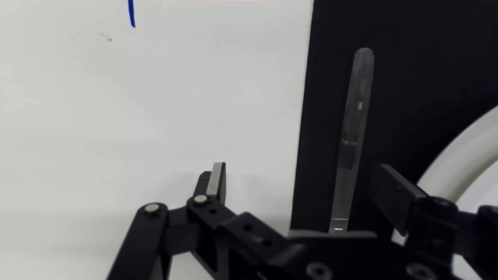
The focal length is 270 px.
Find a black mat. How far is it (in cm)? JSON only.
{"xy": [412, 58], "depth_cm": 16.3}
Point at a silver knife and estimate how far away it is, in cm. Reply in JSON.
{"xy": [352, 134], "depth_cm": 17.2}
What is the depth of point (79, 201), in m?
0.176
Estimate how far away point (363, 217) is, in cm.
18.7
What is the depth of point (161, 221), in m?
0.100
